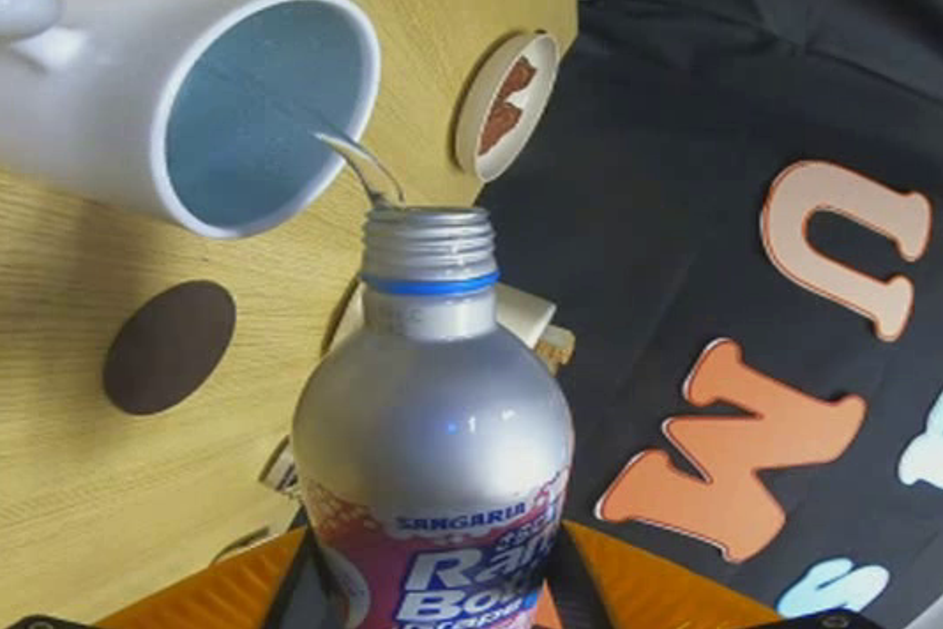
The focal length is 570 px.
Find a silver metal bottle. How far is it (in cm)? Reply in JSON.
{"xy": [433, 416], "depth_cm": 10.6}
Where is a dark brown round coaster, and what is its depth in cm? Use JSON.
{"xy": [166, 348], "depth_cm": 30.7}
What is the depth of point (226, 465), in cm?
44.3
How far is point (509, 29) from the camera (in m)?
0.524
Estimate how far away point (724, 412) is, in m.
0.702
